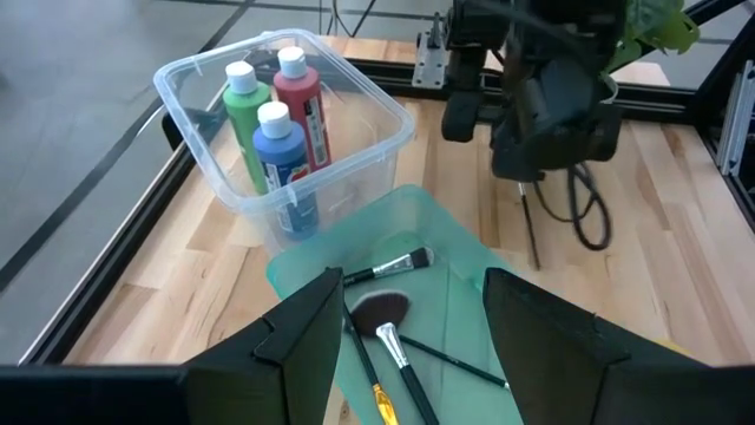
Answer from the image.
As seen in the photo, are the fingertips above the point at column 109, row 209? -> no
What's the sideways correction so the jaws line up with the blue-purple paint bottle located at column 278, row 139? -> 10.5 cm to the left
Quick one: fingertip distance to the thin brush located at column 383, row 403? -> 27.6 cm
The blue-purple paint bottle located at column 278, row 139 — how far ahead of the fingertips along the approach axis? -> 25.9 cm
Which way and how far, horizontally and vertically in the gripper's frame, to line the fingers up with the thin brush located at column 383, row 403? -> 0.8 cm to the left, 21.9 cm down
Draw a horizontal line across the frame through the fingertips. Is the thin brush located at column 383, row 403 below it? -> yes
